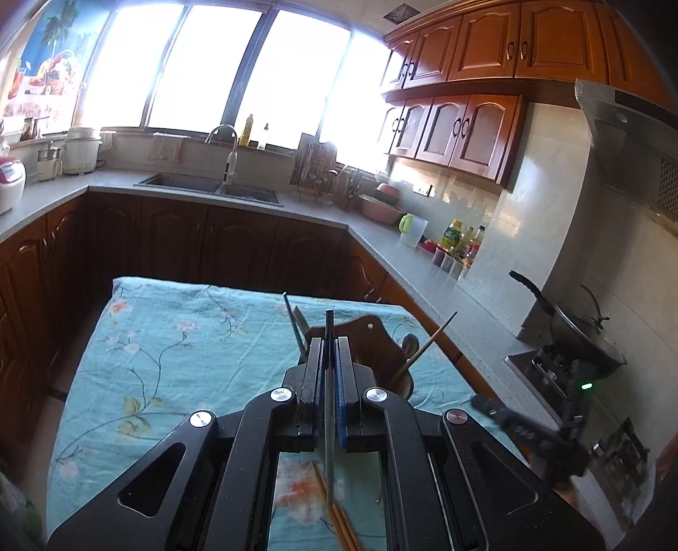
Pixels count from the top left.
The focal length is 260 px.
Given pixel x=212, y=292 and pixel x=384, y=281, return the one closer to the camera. Pixel x=212, y=292
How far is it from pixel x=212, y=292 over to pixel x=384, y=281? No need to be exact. About 65 cm
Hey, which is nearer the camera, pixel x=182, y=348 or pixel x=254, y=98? Pixel x=182, y=348
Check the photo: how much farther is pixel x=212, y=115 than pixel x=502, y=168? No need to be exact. About 69 cm
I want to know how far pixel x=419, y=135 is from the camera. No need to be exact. About 125 cm
